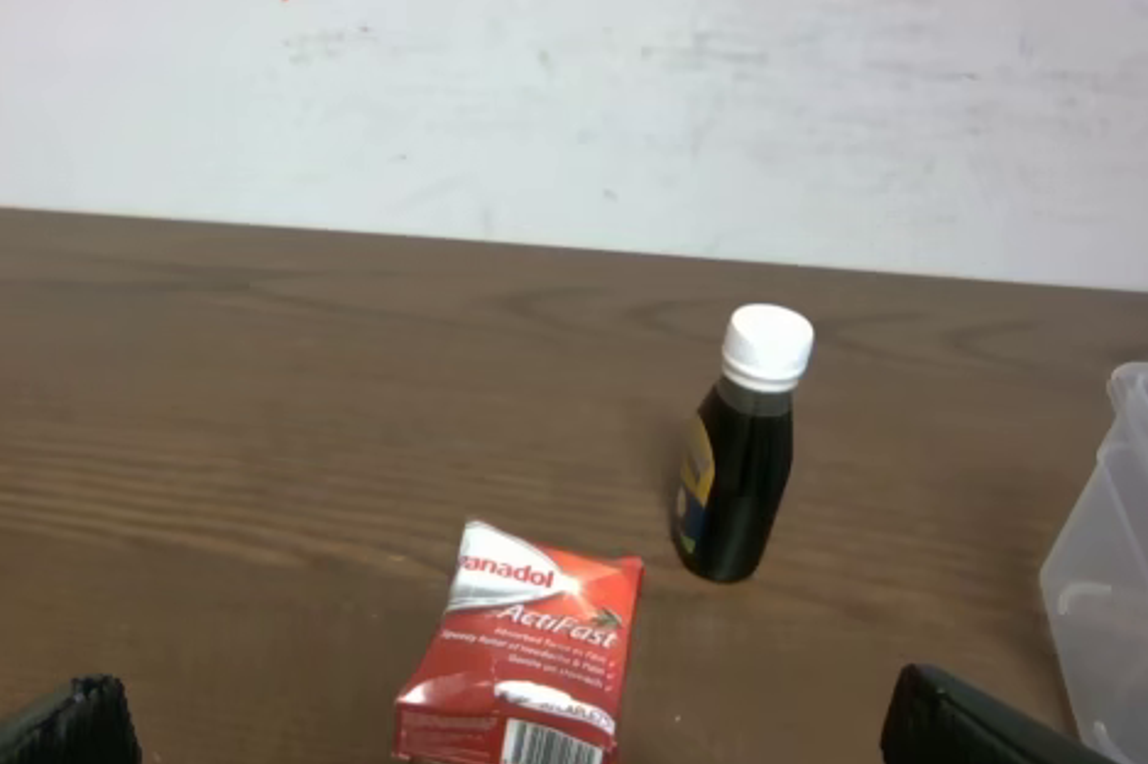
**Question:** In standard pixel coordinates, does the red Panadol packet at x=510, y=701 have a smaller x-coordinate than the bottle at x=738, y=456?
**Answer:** yes

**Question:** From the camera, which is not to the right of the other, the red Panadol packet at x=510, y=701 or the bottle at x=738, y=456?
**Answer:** the red Panadol packet

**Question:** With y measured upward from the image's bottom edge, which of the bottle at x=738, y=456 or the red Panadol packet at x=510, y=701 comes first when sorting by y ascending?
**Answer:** the red Panadol packet

